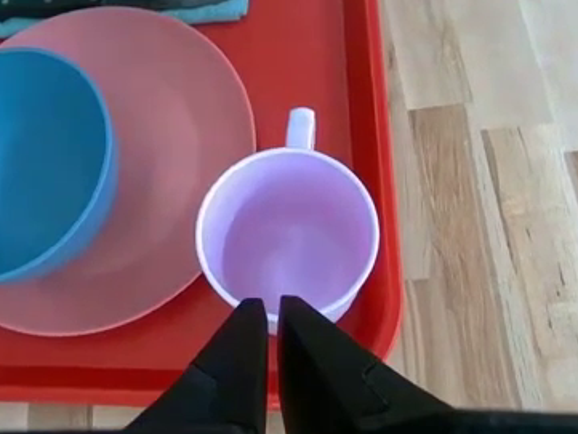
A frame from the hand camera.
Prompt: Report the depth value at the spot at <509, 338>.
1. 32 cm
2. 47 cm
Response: 1

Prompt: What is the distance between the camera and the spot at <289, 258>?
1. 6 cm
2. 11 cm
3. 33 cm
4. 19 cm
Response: 3

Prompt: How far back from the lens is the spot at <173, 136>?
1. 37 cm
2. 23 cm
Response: 1

